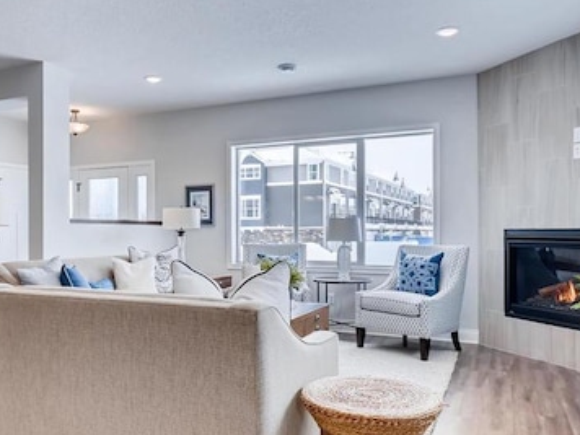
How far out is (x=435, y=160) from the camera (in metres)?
5.56

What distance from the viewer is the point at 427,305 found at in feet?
15.0

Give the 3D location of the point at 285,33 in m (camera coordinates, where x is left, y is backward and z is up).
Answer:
(0.04, -4.08, 1.33)

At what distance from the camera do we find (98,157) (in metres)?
7.10

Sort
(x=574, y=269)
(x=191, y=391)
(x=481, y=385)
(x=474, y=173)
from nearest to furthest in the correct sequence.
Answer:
(x=191, y=391) < (x=481, y=385) < (x=574, y=269) < (x=474, y=173)

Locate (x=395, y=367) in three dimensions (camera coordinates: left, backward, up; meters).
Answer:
(-0.77, -4.26, -1.13)

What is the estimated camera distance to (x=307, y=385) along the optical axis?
6.44 ft

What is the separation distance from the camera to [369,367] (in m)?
4.23

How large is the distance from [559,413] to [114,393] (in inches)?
104

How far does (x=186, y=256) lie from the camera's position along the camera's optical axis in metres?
6.71

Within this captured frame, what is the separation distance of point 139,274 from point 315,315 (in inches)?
48.7

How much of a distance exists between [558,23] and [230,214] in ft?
12.1

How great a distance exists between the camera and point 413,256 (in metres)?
5.18

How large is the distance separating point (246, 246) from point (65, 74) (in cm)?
254

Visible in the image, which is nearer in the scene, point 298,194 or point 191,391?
point 191,391

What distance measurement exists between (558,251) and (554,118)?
1.06 meters

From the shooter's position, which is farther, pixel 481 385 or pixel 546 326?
pixel 546 326

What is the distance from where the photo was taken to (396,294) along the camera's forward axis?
485 centimetres

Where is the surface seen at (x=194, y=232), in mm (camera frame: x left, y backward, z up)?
(1167, -6652, -180)

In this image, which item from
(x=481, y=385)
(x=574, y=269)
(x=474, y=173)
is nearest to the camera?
(x=481, y=385)

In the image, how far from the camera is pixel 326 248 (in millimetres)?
6140

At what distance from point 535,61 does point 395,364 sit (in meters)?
2.69

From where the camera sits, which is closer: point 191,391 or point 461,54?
point 191,391
